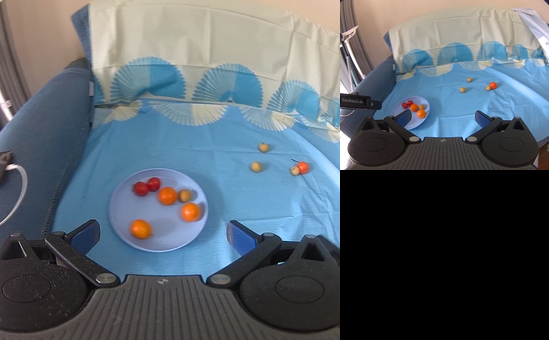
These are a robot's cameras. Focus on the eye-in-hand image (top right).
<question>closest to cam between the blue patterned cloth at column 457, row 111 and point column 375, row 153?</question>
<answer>That would be point column 375, row 153.</answer>
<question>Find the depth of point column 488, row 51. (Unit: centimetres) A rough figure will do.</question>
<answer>Roughly 65cm.</answer>
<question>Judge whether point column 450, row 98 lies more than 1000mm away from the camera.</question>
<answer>no</answer>
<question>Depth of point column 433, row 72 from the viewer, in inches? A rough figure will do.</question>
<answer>Its depth is about 27in.</answer>
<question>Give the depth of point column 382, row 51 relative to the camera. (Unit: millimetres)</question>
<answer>The depth is 860mm.</answer>
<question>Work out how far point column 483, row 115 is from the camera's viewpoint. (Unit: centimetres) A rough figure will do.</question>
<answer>Around 11cm.</answer>
